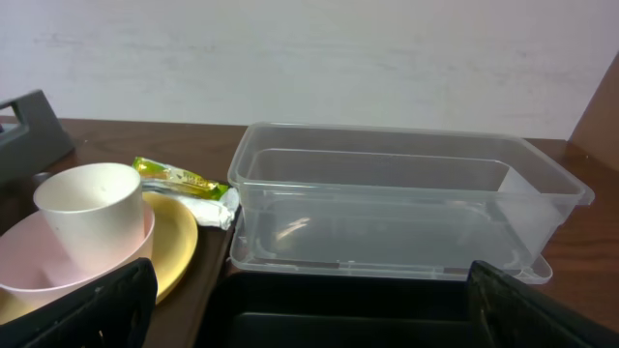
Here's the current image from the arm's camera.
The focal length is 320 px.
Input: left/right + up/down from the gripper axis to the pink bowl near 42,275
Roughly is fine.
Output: In gripper coordinates, pointing the fingers straight at the pink bowl near 42,275 calls for a shift of 23 centimetres left and 13 centimetres down.
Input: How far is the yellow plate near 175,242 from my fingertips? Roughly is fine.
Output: About 26 centimetres straight-line.
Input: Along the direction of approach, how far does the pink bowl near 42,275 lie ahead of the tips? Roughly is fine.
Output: The pink bowl near 42,275 is 14 centimetres ahead.
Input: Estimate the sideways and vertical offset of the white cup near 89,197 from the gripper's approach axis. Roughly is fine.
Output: The alignment correction needed for the white cup near 89,197 in the end effector's frame is 20 centimetres left and 6 centimetres down.
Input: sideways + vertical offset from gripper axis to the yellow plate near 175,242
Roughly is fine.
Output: Move the gripper 13 centimetres left and 12 centimetres down.
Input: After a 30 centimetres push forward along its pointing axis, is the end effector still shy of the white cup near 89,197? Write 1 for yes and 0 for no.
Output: 0
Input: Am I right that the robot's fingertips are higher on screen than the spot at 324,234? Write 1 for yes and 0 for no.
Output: 0.
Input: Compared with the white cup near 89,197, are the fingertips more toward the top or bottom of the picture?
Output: The fingertips are nearer the bottom of the picture than the white cup near 89,197.
